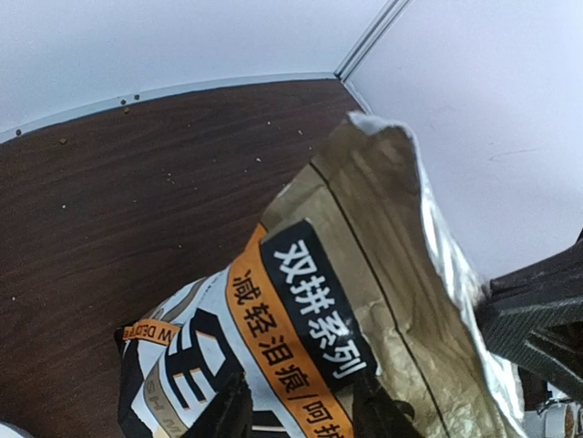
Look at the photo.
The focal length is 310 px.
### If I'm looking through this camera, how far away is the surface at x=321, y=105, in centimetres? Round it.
Depth: 59 cm.

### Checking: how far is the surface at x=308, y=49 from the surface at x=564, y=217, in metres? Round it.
Roughly 0.63 m in a straight line.

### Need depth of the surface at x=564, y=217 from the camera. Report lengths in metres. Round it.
Approximately 0.45 m.

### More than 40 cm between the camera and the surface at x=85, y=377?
Nope

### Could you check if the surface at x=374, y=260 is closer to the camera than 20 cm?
Yep

